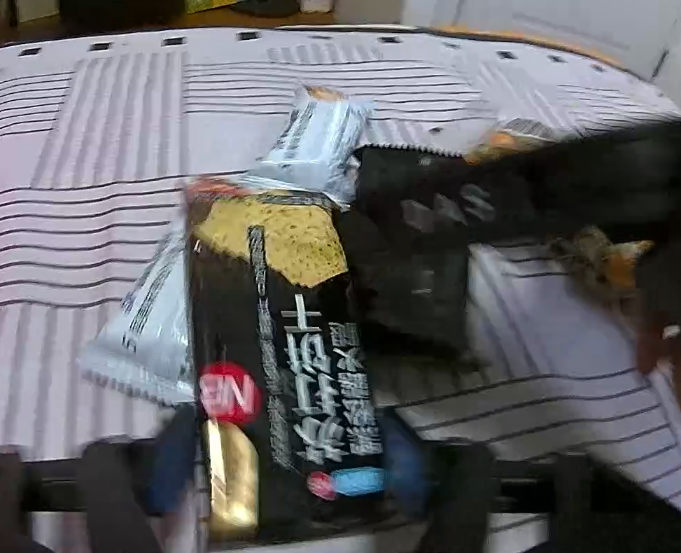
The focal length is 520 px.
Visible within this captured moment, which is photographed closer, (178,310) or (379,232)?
(379,232)

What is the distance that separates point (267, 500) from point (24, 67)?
33.7 cm

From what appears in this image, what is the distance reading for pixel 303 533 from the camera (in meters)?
0.12

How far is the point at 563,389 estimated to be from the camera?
7.50 inches

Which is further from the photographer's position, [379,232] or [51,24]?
[51,24]

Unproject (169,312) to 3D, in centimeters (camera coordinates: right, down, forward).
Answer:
(-5.5, 1.2, 16.4)

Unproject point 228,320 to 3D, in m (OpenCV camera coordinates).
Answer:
(-0.031, 0.012, 0.143)

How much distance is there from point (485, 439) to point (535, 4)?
136.0cm

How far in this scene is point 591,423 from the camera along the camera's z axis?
0.18m

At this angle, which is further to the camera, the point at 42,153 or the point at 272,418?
the point at 42,153

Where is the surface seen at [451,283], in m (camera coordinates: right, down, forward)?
(0.036, 0.002, 0.168)

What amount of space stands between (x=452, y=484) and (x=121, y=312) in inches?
5.10

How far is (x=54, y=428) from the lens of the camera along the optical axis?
5.73 inches

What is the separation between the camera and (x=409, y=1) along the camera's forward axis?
3.718ft

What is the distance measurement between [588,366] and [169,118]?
24.2cm

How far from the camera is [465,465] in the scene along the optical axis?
0.09 metres

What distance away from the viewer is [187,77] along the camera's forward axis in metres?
0.30

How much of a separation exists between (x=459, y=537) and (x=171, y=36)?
387 mm

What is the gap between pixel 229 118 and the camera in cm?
27.3

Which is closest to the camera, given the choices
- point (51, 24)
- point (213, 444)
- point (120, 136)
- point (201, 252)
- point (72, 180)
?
point (213, 444)

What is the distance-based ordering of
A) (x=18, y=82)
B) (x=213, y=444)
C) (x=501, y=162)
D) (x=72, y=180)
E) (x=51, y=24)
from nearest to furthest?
(x=501, y=162), (x=213, y=444), (x=72, y=180), (x=18, y=82), (x=51, y=24)

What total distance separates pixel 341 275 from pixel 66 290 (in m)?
0.11

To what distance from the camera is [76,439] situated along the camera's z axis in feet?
0.47
